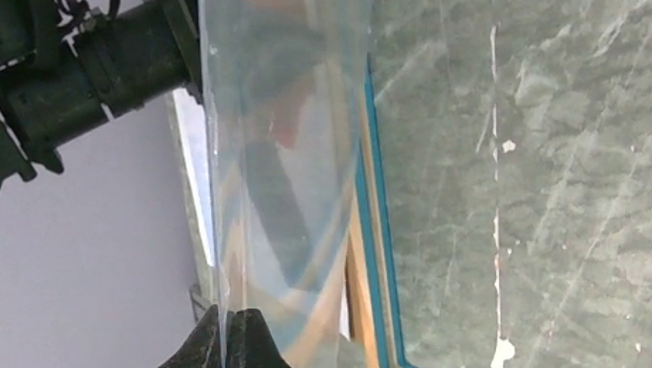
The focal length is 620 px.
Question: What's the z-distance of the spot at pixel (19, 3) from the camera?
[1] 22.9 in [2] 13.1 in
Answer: 2

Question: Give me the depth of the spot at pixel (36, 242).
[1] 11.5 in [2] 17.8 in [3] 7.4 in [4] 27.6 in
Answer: 4

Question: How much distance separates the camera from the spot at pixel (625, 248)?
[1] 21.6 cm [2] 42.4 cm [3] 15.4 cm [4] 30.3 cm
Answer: 4

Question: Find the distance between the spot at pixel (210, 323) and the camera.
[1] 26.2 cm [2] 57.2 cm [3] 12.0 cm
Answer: 3

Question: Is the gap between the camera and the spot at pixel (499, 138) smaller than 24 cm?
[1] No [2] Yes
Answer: 1

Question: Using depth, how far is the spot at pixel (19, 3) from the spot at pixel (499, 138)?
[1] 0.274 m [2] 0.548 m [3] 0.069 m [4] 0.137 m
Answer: 1

